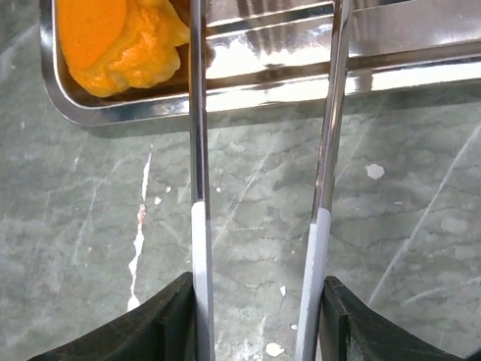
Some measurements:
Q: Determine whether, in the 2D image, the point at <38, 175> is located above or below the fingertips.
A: above
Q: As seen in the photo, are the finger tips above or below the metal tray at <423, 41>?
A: below
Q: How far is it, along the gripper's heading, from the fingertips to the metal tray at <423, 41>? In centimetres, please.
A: 9.1 cm
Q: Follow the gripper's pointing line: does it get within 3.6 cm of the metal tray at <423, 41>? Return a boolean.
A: false
